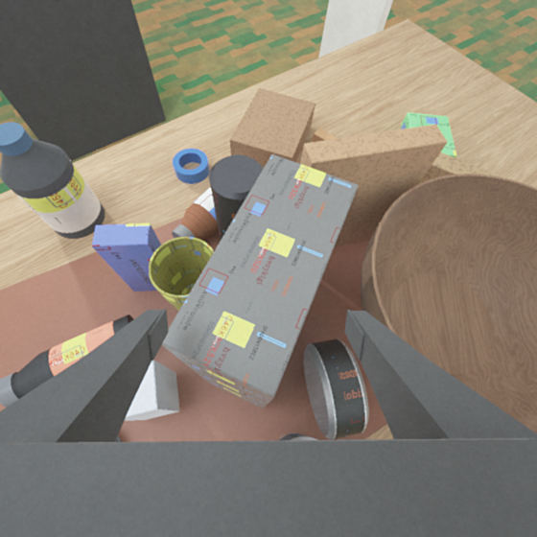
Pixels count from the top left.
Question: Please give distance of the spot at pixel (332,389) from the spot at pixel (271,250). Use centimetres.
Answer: 14.1 cm

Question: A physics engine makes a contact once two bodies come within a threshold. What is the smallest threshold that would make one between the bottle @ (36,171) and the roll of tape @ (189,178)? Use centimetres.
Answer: 10.7 cm

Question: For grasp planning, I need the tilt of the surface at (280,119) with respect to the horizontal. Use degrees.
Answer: 0 degrees

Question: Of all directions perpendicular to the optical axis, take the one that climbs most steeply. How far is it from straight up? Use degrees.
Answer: 64 degrees

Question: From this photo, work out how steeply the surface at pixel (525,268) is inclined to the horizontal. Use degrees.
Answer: 57 degrees

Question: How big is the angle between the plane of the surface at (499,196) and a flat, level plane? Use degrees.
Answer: 86 degrees

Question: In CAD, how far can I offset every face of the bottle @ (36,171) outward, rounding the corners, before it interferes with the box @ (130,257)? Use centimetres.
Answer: 8.9 cm

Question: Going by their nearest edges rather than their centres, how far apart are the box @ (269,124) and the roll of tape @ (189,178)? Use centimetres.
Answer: 3.4 cm

